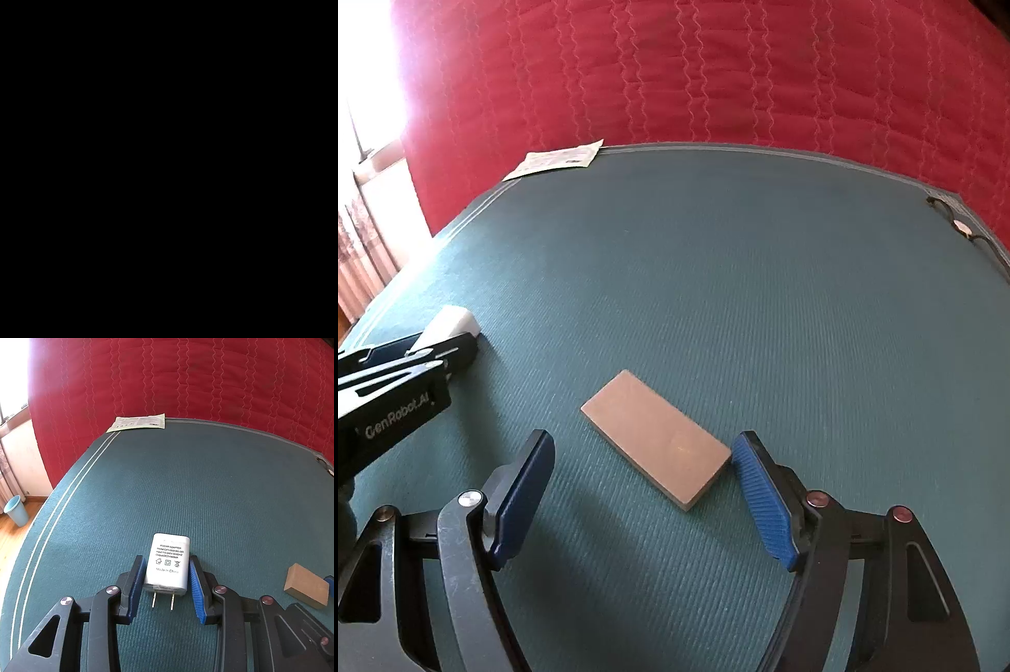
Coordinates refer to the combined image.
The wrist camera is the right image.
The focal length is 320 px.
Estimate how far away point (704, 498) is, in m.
0.11
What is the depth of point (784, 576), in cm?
8.7
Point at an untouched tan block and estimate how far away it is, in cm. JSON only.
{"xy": [655, 439], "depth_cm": 11.8}
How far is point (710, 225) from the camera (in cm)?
23.6
